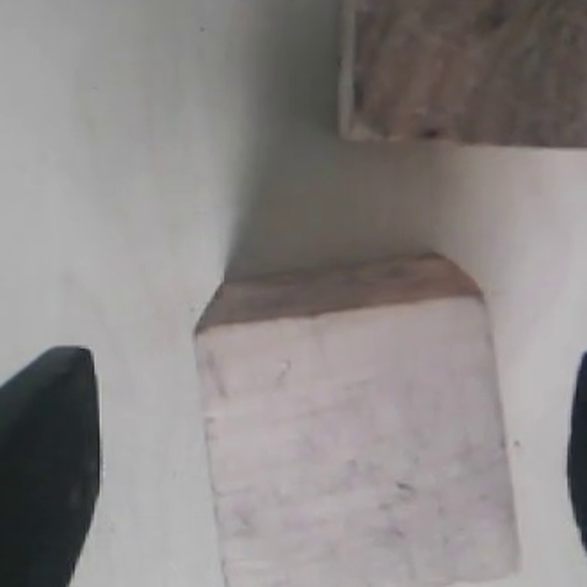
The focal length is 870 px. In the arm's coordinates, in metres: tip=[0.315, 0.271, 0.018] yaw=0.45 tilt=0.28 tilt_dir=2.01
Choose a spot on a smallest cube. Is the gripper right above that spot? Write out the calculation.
Smallest cube: pixel (356, 427)
Going straight down, the gripper lands at: (329, 406)
Offset right in the image ≈ 0.003 m
Offset up in the image ≈ 0.003 m
Image right, in the arm's axes = (cos(yaw), sin(yaw)) = (cos(0.45), sin(0.45)) = (0.900, 0.435)
Image up, in the arm's axes = (-sin(yaw), cos(yaw)) = (-0.435, 0.900)
Move = offset right × image right + offset up × image up = 0.003 × (0.900, 0.435) + 0.003 × (-0.435, 0.900) = (0.001, 0.004) m
Target = tip + move = (0.315, 0.271) + (0.001, 0.004) = (0.316, 0.275) m
Distance to move = √(0.001² + 0.004²) = 0.004 m
Lined up (within 0.02 m)? 0.004 < 0.02, so yes
